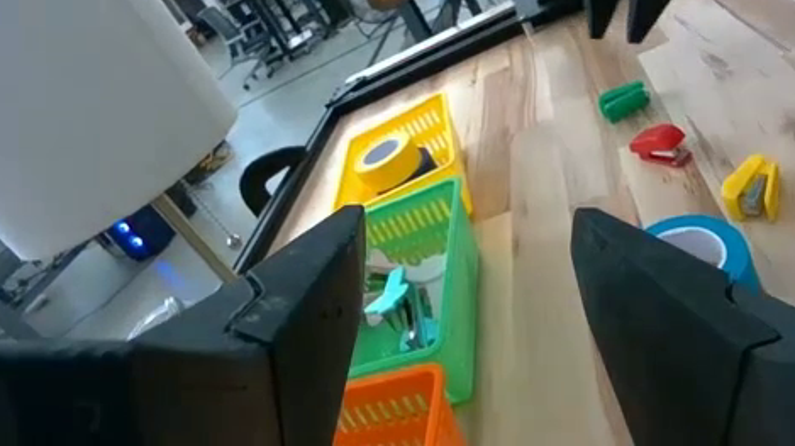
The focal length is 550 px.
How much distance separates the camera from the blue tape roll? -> 28.1 cm.
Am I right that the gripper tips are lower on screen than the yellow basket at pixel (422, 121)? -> Yes.
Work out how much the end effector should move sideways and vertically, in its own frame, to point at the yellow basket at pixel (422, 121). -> Left: 1.9 cm, down: 10.9 cm.
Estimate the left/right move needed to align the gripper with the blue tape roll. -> Right: 13.0 cm.
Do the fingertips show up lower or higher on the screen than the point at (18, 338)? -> Higher.
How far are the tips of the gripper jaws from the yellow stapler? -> 25.9 cm.
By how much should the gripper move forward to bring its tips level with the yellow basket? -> 43.1 cm.
